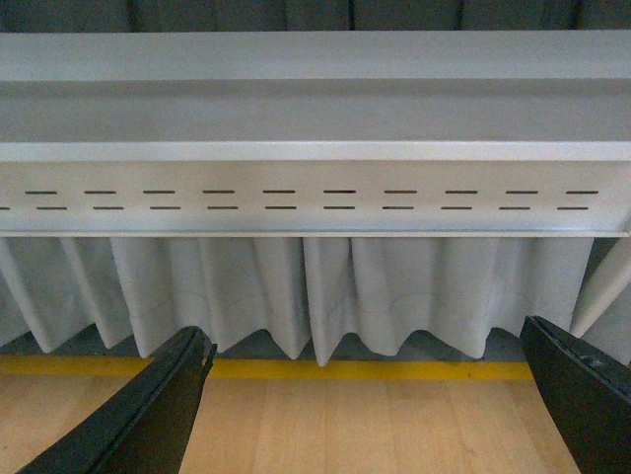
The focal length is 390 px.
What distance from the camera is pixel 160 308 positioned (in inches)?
28.75

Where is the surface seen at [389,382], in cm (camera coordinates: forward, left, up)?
(75.0, -14.1, -26.9)

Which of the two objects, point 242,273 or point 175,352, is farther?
point 242,273

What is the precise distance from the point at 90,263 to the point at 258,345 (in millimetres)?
361

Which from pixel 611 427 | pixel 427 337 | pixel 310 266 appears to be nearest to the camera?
pixel 611 427

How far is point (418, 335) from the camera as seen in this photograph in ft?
2.554

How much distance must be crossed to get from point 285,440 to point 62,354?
50.7 cm

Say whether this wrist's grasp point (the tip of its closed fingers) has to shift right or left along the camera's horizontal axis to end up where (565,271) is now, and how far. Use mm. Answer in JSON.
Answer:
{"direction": "right", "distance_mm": 447}

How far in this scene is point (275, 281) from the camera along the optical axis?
714mm

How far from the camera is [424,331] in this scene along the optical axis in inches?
30.80

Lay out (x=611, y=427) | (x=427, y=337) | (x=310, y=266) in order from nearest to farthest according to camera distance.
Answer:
1. (x=611, y=427)
2. (x=310, y=266)
3. (x=427, y=337)

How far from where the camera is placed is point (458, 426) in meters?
0.688

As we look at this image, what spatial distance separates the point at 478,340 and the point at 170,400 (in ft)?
2.335

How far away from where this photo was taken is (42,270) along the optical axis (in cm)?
72.6

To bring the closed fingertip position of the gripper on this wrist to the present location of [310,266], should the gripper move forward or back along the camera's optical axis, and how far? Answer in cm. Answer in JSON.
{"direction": "forward", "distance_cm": 55.2}

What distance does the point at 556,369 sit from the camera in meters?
0.085

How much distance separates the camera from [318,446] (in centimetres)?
66.8

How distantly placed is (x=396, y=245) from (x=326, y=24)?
1.312 feet

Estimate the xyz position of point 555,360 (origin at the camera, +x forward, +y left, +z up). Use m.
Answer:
(0.085, -0.052, -0.026)

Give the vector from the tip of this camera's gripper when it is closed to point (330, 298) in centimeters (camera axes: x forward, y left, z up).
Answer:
(60.3, -1.8, -7.9)

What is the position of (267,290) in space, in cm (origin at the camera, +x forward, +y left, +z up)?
(73.1, 9.0, -9.1)

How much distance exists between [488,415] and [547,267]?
292 millimetres

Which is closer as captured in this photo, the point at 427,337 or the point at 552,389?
the point at 552,389

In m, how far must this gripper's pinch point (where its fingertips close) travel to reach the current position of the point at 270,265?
0.606

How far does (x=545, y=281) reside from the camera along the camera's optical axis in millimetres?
742

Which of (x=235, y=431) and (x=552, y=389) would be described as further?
(x=235, y=431)

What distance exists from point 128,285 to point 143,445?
70.2 cm
